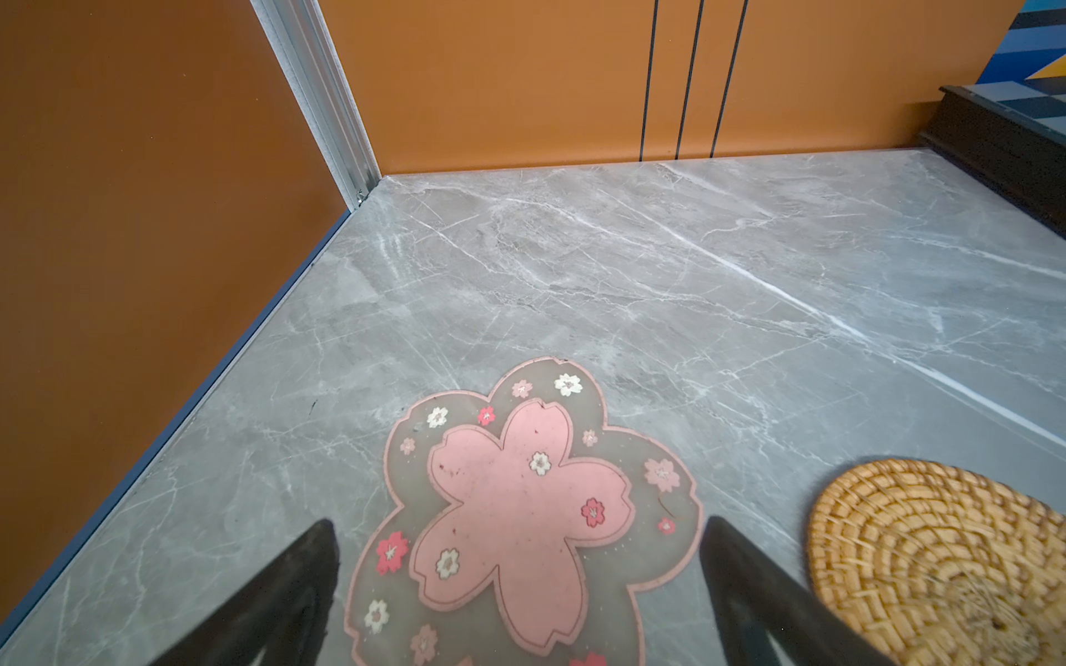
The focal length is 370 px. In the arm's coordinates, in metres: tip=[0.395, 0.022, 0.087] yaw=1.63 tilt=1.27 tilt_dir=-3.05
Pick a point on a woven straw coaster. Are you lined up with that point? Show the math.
Woven straw coaster: pixel (938, 553)
Going straight down, the gripper lands at: (537, 611)
Offset right in the picture: about 0.152 m
Offset up in the picture: about 0.011 m
Picture right, in the arm's axes = (cos(yaw), sin(yaw)) = (cos(1.63), sin(1.63)) = (-0.059, 0.998)
Picture up, in the arm's axes = (-sin(yaw), cos(yaw)) = (-0.998, -0.059)
Move = offset right * picture right + offset up * picture up = 0.152 * (-0.059, 0.998) + 0.011 * (-0.998, -0.059) = (-0.020, 0.151) m
New position = tip + move = (0.395, 0.022) + (-0.020, 0.151) = (0.375, 0.173) m
Length of the move = sqrt((-0.020)^2 + 0.151^2) = 0.152 m
Lined up (within 0.02 m)? 0.152 >= 0.02, so no
